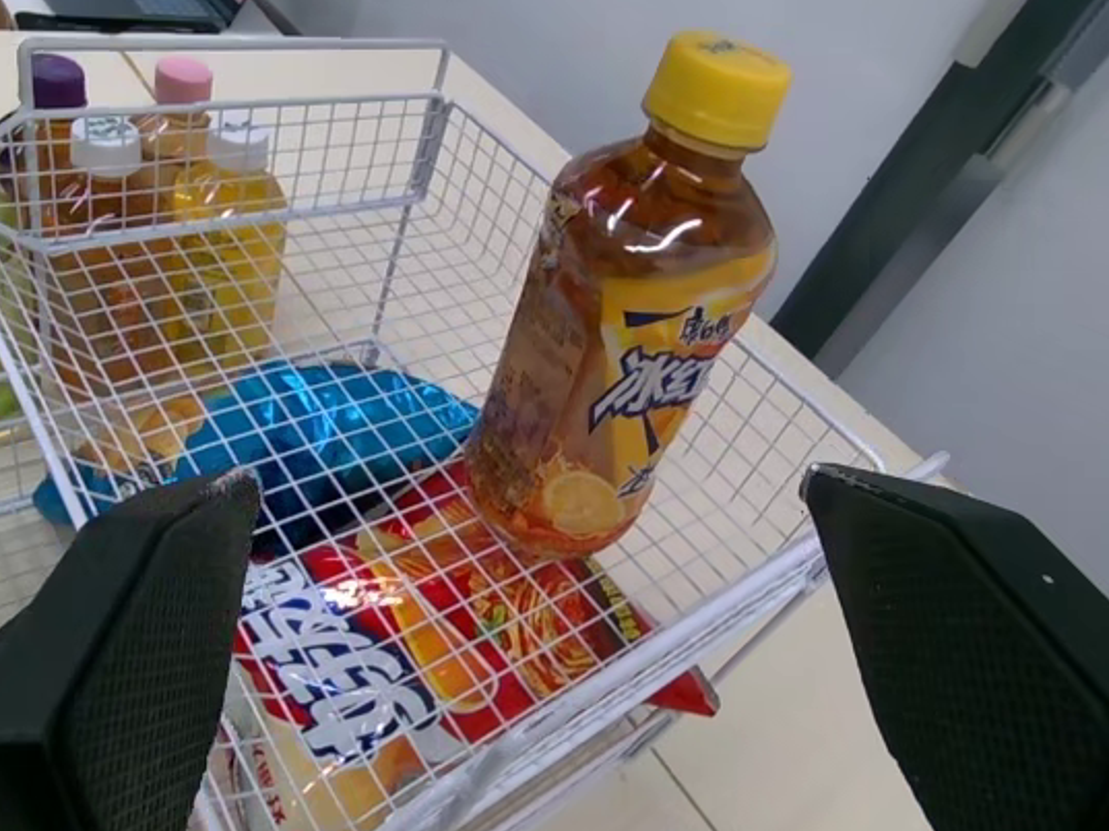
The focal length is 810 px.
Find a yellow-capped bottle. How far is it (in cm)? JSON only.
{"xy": [653, 261], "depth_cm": 19.8}
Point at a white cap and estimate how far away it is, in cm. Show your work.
Position in the image: (104, 141)
Edges: (71, 146), (141, 146)
Size in the image = 141 - 71 = 70 px
True size ≈ 3.0 cm
Depth = focal length * true size / size in the image = 810 * 3.0 / 70 = 34.7 cm
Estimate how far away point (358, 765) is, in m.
0.252
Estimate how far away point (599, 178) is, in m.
0.206
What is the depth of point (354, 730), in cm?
25.7
